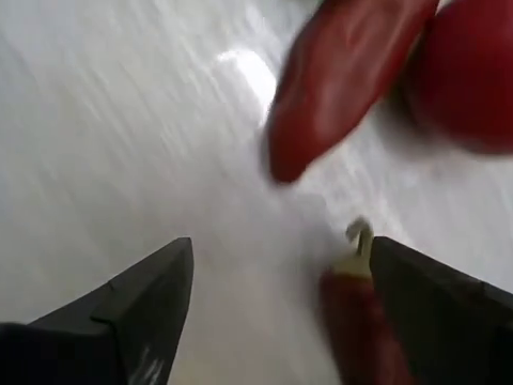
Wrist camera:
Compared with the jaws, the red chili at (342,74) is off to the right.
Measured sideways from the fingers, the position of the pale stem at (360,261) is 36 millimeters right.
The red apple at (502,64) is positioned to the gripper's right.
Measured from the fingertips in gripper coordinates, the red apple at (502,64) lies 76 millimeters right, 56 millimeters up and 30 millimeters forward.
